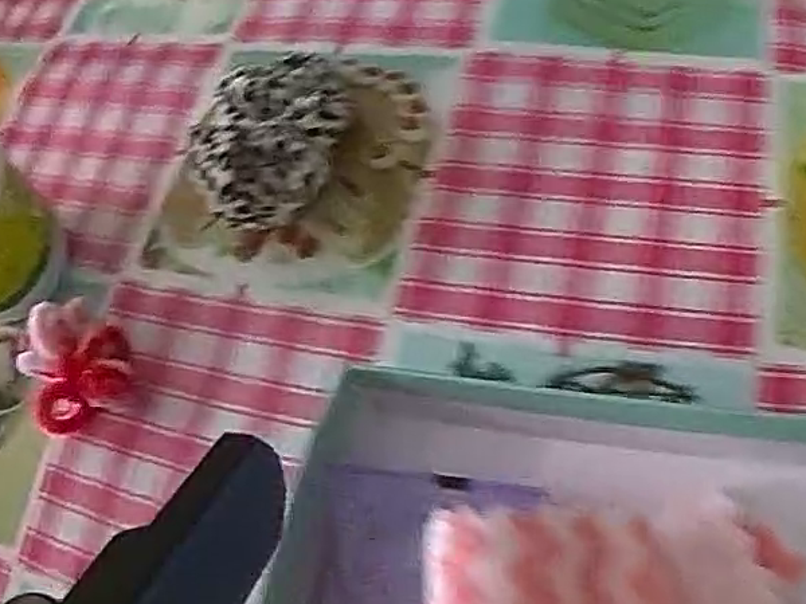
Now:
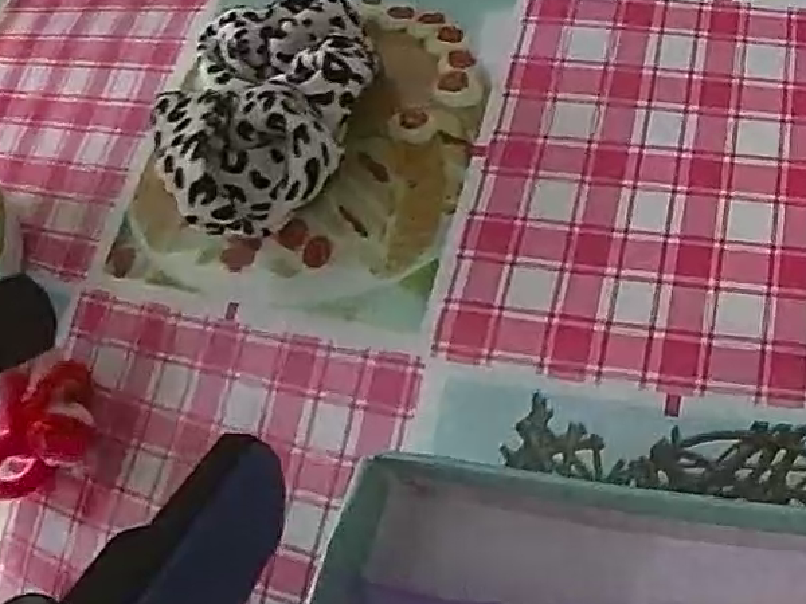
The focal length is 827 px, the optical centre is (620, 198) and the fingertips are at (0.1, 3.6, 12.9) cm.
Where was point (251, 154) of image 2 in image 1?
[262, 170]
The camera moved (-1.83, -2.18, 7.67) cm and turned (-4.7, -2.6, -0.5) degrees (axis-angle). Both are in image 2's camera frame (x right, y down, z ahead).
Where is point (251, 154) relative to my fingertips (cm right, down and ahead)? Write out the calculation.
Same point in image 1: (262, 170)
Lens distortion: noticeable, but triangulation still works here
With the camera's turn undone = (262, 170) rotated by (4.7, 2.6, 0.5) degrees = (304, 100)
Disparity in y = 100 - 154 = -54 px
Pixels from centre = 100 - 198 = -98 px
Depth = (focal length · move down - pixels from centre · move ahead) / disparity = (827 · (-2.18) - (-98) · 7.67) / (-54) = (-1802.86 - (-751.66)) / (-54) = -1051.2 / (-54) = 19.5 cm
Right of the camera ≈ -9.3 cm
Down from the camera ≈ -1.1 cm
From the fingertips = (right, down, depth) - fingertips = (-9.3, -1.1, 19.5) - (0.1, 3.6, 12.9) = (-9.4, -4.7, 6.6) cm
Between the fingers? no
